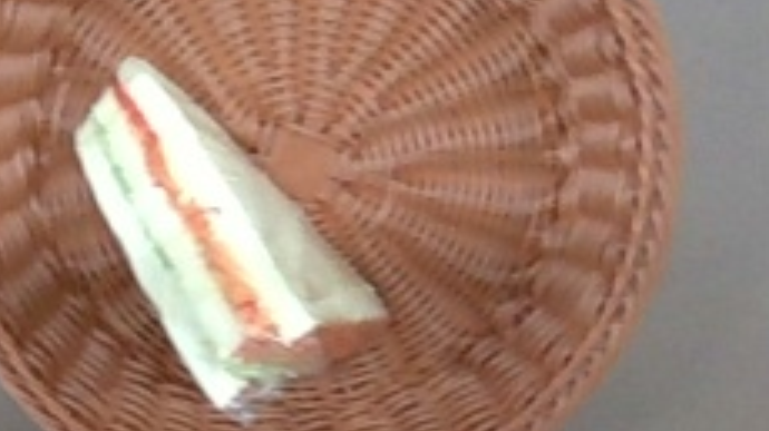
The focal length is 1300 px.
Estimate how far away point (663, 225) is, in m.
0.51
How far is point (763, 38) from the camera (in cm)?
54.2
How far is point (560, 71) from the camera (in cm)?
52.5
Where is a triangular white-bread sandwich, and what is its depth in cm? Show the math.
Pixel: (255, 295)
Endpoints: (145, 291), (268, 179)
Size in pixels = sqrt((268 - 145)^2 + (291 - 179)^2) = 166 px
Physical size: about 6.3 cm
Depth = focal length * physical size / size in pixels = 1300 * 6.3 / 166 = 49.3 cm
